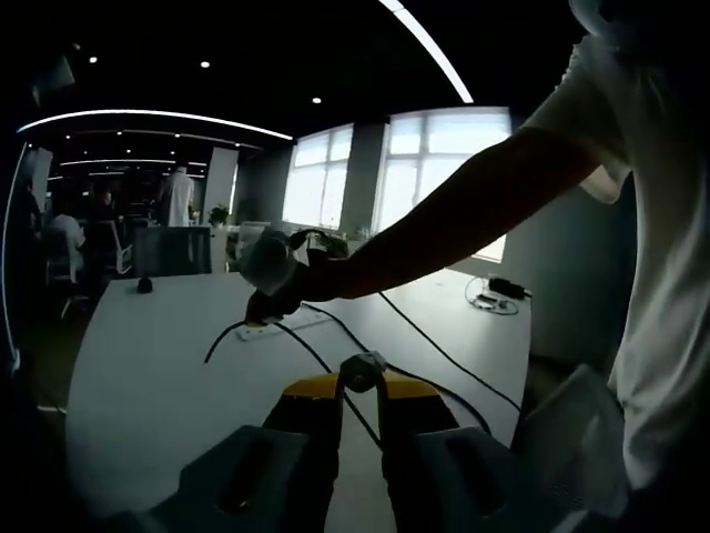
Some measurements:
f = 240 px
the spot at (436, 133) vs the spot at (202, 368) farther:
the spot at (436, 133)
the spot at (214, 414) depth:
0.25 m
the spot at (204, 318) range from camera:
0.54 m
